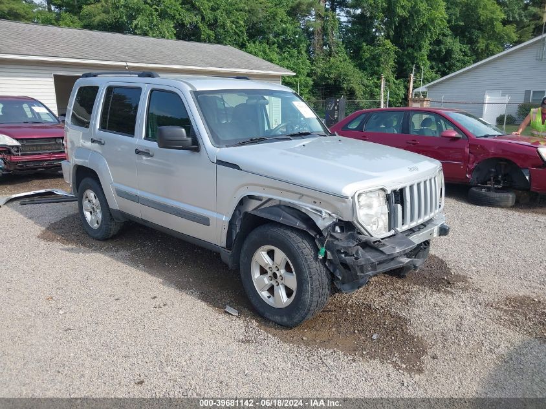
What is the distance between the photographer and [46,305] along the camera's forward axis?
168 inches

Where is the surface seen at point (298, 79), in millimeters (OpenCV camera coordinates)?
(1599, -7859, 28812)

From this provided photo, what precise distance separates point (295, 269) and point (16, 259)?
3693mm

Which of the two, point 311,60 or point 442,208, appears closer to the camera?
point 442,208

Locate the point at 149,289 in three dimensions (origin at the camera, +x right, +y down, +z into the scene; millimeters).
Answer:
(-1242, 854, 4638)

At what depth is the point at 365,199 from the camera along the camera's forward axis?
3.49 metres

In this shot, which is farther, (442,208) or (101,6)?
(101,6)

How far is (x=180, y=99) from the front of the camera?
15.0 ft

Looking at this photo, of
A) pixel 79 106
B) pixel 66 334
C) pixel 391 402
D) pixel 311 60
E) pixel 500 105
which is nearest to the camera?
pixel 391 402

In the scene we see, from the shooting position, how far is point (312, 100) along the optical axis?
1031 inches

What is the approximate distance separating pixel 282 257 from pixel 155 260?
7.36ft

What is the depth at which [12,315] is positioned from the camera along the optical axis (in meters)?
4.09

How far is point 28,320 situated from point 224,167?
216cm

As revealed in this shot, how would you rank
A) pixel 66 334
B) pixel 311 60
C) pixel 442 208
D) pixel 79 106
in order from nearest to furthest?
1. pixel 66 334
2. pixel 442 208
3. pixel 79 106
4. pixel 311 60

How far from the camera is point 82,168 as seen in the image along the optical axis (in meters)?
6.08

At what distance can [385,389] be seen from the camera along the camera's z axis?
3.12 metres

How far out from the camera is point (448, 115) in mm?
8490

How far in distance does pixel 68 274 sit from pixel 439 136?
21.8 feet

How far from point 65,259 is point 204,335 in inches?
100.0

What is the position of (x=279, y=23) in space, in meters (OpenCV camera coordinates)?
(0.41, -12.04, 30.58)

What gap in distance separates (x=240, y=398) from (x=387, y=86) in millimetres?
31869

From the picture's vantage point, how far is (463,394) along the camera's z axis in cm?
309

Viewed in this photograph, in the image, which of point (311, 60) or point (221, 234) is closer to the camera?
point (221, 234)
